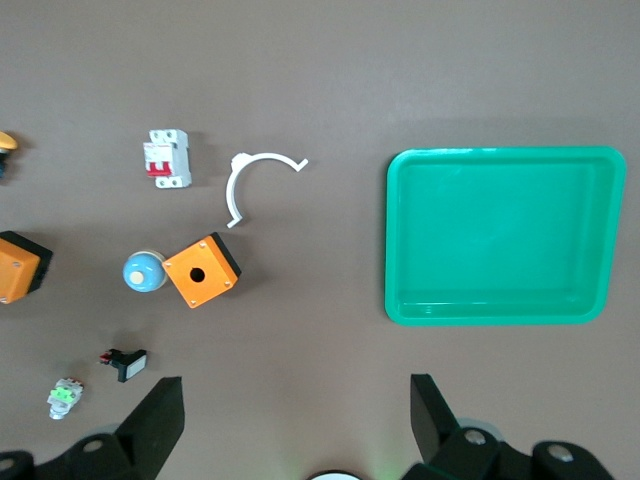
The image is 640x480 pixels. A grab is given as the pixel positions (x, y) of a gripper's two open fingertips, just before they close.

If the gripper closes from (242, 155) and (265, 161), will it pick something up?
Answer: No

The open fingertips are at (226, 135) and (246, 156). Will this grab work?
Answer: No

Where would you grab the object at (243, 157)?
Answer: [[231, 152], [249, 174]]

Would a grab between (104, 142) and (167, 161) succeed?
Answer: No

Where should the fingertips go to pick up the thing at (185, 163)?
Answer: [[141, 162], [194, 161]]

